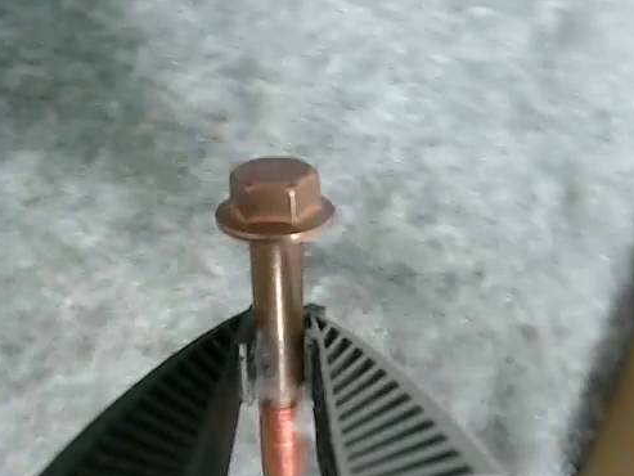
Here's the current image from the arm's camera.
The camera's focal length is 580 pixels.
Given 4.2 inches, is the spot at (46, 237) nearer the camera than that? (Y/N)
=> N
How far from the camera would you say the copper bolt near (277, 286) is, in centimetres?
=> 11.8 centimetres
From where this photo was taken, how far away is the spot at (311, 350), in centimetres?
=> 12.1 centimetres
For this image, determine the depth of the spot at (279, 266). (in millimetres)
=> 116 millimetres
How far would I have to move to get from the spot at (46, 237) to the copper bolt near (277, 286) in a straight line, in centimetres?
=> 7.9 centimetres
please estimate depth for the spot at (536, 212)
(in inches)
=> 8.8 inches
